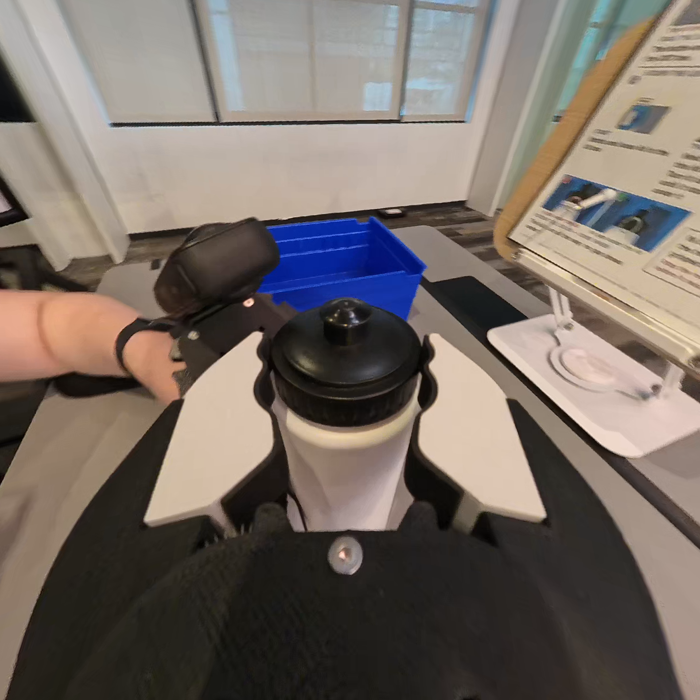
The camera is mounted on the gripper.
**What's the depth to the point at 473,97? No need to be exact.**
2.7 m

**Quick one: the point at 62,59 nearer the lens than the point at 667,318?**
no

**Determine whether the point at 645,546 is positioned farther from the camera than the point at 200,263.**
yes

